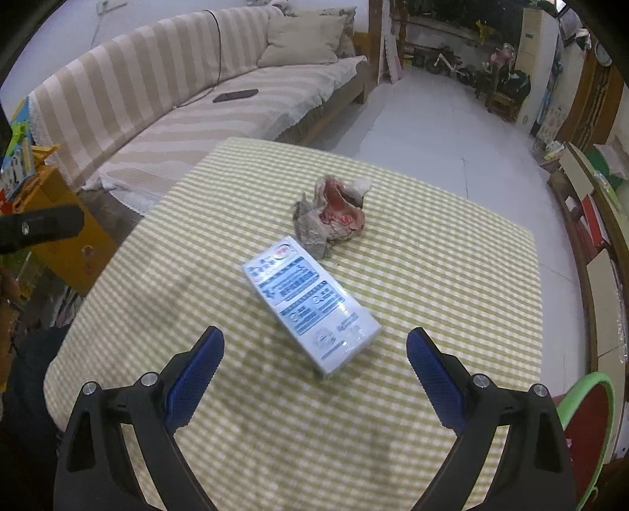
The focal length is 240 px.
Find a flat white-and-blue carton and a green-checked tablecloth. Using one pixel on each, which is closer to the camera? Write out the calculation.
Flat white-and-blue carton: at (311, 311), depth ≈ 16.1 cm
Green-checked tablecloth: at (433, 275), depth ≈ 21.5 cm
Compare the depths: 16.1 < 21.5
Closer to the camera: flat white-and-blue carton
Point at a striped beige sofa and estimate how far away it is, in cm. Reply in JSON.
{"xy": [177, 118], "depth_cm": 62.2}
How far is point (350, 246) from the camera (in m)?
0.235
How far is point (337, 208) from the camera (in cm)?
20.9
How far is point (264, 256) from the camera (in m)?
0.188
